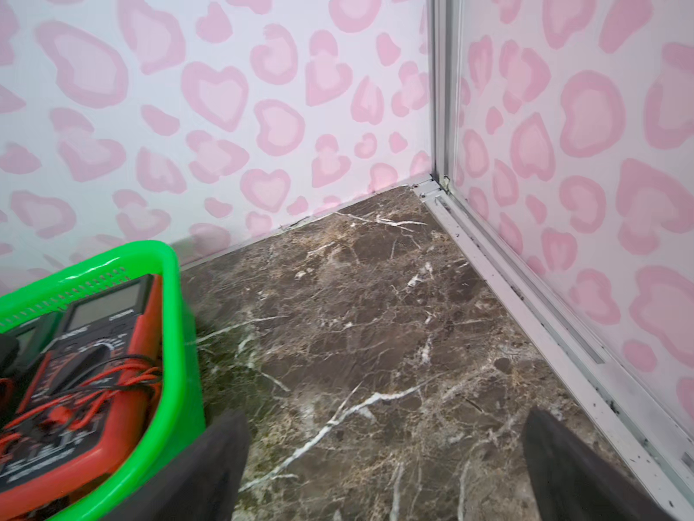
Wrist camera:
How far forward until the jaws are level with the basket @ 169,288?
=> 0.180 m
How far forward until the jaws are level with the red multimeter @ 74,383?
=> 0.095 m
Tell me the sideways distance I'd have to cover to line up with the red multimeter @ 74,383.
=> 0.237 m to the left
Would the gripper have to move left or right to meet the basket @ 169,288?
=> Left
